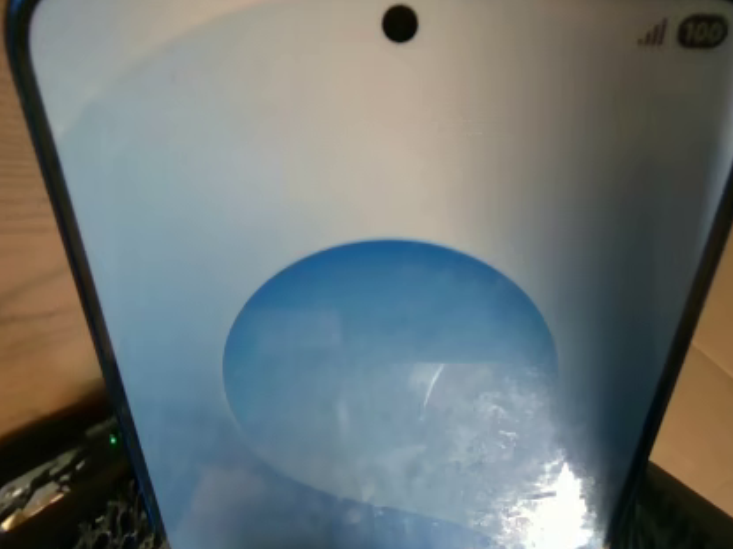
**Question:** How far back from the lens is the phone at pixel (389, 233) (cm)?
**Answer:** 6.7 centimeters

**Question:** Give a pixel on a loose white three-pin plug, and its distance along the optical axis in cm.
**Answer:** loose white three-pin plug not found

